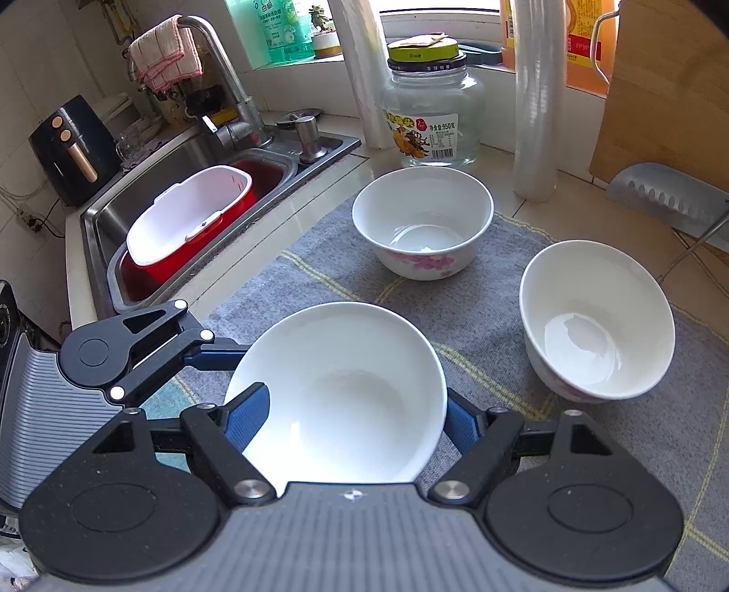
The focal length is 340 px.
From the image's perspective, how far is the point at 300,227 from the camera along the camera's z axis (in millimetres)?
344

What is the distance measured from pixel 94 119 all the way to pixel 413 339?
1.084 m

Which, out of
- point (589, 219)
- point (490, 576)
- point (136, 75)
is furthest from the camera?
point (136, 75)

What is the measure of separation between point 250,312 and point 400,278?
0.130 m

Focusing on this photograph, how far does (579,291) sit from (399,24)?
501 millimetres

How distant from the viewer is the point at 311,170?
0.398 meters

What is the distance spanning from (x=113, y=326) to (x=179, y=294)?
200mm

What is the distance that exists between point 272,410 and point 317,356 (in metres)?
0.035

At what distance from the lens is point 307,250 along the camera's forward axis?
1.024 feet

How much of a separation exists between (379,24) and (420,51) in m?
0.105

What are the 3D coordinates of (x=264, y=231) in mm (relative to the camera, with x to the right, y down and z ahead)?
(-97, -89, 357)

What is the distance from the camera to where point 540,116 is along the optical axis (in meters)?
0.225

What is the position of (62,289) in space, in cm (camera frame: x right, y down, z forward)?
(-155.0, -11.8, 131.4)

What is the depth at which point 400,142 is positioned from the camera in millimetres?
330

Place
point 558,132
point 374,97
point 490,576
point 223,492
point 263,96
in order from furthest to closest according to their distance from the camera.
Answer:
point 263,96, point 374,97, point 558,132, point 223,492, point 490,576

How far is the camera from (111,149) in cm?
70.4

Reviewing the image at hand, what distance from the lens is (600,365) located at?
18.0cm

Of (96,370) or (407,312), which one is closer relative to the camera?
(96,370)

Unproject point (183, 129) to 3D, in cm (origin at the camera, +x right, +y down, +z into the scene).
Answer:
(-47.4, -51.5, 76.6)

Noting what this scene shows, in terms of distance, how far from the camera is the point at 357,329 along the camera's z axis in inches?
6.33

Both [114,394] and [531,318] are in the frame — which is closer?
[114,394]

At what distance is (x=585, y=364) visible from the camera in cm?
18.5

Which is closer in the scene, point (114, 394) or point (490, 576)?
point (490, 576)
